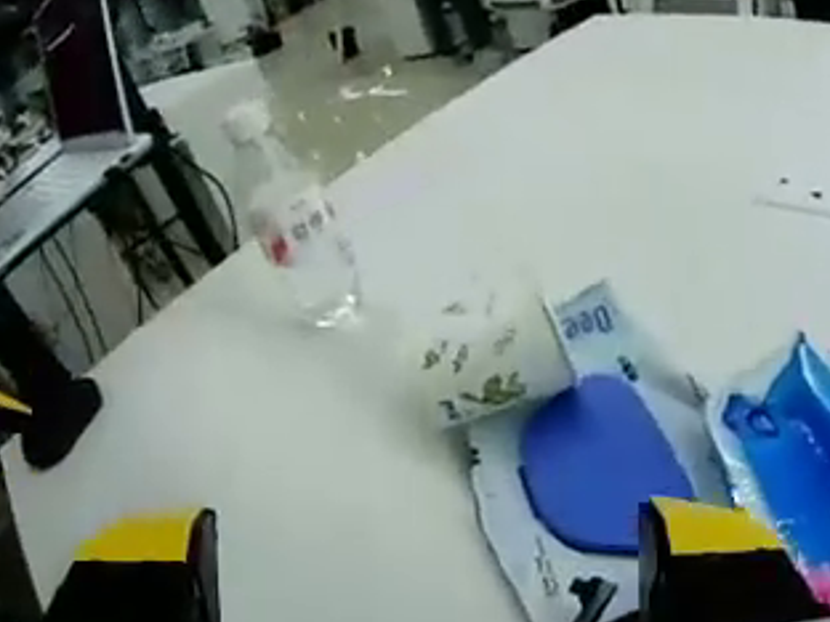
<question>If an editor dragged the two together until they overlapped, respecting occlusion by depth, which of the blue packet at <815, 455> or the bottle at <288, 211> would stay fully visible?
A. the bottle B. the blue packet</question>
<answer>B</answer>
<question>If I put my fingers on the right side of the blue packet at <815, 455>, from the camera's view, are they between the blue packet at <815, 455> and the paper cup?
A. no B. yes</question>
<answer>A</answer>
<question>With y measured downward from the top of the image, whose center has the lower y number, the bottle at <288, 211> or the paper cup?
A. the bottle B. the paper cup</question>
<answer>A</answer>
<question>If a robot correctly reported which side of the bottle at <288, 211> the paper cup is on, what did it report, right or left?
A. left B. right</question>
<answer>B</answer>
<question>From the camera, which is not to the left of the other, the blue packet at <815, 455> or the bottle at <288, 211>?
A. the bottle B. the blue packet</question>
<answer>B</answer>
